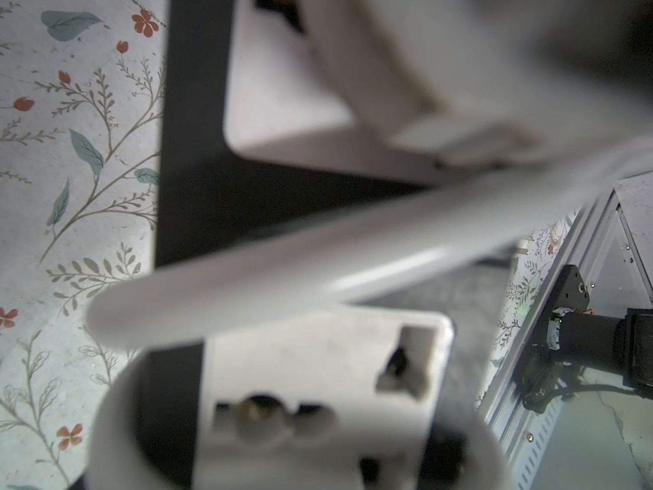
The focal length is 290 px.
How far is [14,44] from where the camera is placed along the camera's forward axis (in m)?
0.135

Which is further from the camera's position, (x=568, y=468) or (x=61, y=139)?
(x=568, y=468)

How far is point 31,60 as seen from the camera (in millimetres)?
139

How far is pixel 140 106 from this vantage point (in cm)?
17.0

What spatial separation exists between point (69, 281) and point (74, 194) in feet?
0.158

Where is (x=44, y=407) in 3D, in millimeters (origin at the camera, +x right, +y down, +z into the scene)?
(-160, 87, 142)

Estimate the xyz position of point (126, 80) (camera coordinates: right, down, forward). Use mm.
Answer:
(-127, -99, 166)

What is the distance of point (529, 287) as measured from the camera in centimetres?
41.5

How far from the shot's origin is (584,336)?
0.421 metres

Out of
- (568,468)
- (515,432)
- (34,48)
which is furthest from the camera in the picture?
(568,468)

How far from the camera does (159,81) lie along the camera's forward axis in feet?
0.577

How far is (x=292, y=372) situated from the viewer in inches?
2.08

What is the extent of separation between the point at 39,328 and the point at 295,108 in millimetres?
193

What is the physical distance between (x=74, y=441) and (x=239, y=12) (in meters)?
0.223

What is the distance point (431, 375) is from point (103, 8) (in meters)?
0.247

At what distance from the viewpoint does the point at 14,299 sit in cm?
13.5

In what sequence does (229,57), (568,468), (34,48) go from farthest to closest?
1. (568,468)
2. (34,48)
3. (229,57)

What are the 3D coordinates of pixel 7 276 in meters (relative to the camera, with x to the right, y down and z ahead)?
(-0.175, 0.017, 0.133)

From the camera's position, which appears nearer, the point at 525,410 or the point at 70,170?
the point at 70,170

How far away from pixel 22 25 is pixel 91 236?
11.9cm

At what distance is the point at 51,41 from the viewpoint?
14.4 centimetres

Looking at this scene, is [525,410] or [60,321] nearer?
[60,321]

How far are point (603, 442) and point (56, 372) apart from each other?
680 millimetres
